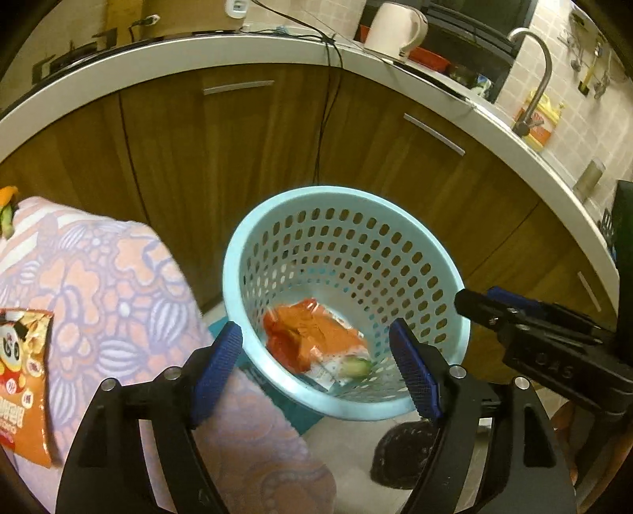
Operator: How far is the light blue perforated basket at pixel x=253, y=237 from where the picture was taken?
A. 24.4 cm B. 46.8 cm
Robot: A.
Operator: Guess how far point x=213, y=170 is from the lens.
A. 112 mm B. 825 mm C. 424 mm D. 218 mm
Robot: C.
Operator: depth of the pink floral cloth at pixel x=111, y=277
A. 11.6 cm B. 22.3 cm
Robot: A.
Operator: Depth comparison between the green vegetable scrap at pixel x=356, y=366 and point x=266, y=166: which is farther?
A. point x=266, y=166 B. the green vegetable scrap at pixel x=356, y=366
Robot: A.
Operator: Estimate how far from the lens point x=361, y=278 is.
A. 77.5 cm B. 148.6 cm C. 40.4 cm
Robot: C.
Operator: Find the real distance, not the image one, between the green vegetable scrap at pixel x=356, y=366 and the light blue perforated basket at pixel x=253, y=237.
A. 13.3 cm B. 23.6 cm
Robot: B.
